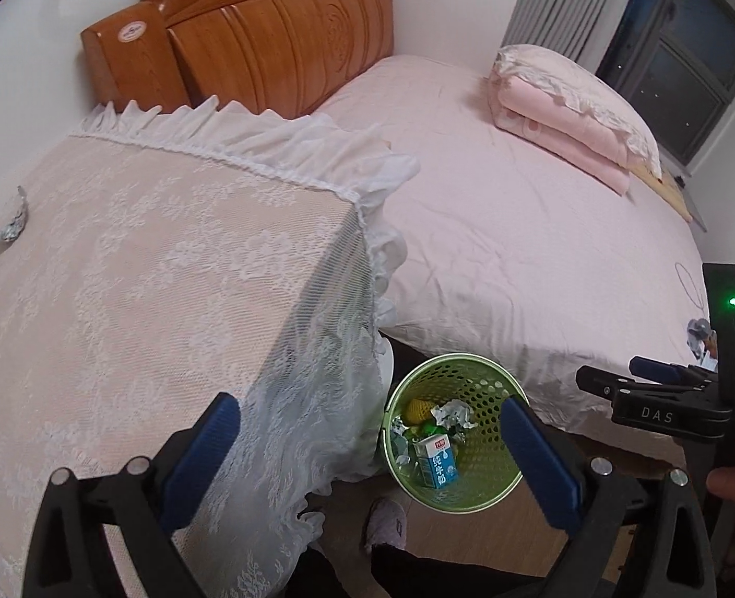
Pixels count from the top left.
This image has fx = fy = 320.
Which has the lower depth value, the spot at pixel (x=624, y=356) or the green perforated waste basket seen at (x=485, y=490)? the green perforated waste basket seen at (x=485, y=490)
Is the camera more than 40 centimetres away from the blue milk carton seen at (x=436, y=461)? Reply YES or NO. YES
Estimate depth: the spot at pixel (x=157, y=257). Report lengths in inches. 8.8 inches
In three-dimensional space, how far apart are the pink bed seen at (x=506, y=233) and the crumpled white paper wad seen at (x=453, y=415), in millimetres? 447 millimetres
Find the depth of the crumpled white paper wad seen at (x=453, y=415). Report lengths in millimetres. 647 millimetres
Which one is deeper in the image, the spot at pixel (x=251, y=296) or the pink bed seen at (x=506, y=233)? the pink bed seen at (x=506, y=233)
